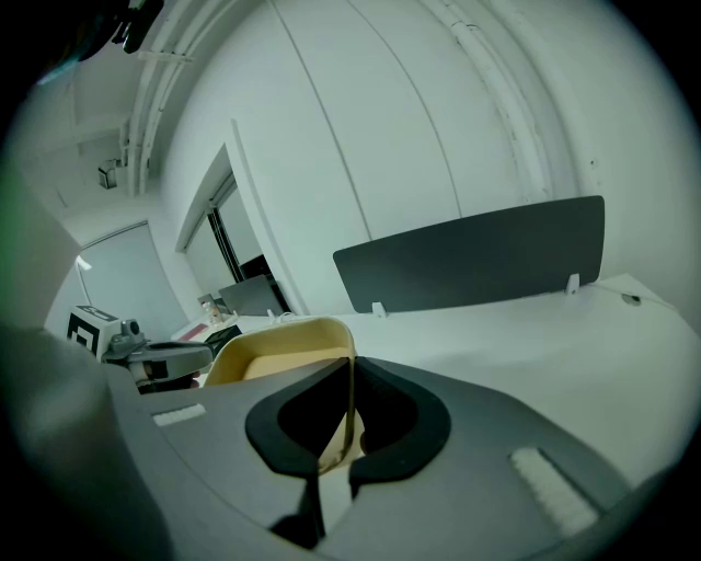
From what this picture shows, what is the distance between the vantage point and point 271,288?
759 mm

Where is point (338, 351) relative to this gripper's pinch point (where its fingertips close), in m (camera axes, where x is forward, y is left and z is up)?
(0.048, 0.006, -0.020)

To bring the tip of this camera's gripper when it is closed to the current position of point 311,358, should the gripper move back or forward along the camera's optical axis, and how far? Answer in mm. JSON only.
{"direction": "forward", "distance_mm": 55}

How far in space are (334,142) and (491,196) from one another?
1.722 feet

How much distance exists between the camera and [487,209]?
38.5 cm

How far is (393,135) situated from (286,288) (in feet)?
2.608

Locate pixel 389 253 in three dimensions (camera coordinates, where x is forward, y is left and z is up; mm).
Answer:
(438, -101, 64)

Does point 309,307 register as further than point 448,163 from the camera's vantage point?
Yes

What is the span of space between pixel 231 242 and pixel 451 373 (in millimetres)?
1636

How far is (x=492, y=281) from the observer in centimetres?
35.1

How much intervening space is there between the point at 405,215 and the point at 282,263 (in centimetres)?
60.4

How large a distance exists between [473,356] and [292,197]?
2.563ft

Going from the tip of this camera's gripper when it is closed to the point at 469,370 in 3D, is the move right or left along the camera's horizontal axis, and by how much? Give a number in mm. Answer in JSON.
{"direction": "right", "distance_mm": 238}

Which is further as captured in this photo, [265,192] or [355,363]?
[265,192]

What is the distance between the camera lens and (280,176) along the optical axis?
606 millimetres

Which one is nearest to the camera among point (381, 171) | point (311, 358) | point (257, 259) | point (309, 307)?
point (311, 358)

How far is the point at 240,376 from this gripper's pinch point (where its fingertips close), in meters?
0.144

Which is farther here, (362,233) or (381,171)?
(362,233)

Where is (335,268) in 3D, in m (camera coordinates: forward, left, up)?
(0.681, 0.067, 0.034)

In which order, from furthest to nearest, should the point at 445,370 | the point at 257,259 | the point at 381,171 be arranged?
the point at 257,259
the point at 381,171
the point at 445,370

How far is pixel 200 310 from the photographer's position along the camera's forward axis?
1.818 metres

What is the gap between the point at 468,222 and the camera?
0.322 metres

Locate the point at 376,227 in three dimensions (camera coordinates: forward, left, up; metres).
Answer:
(0.546, -0.083, 0.170)

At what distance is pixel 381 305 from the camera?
0.522 metres

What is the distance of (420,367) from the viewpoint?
0.318 metres

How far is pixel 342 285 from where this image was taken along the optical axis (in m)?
0.700

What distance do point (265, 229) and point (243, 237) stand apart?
0.593 meters
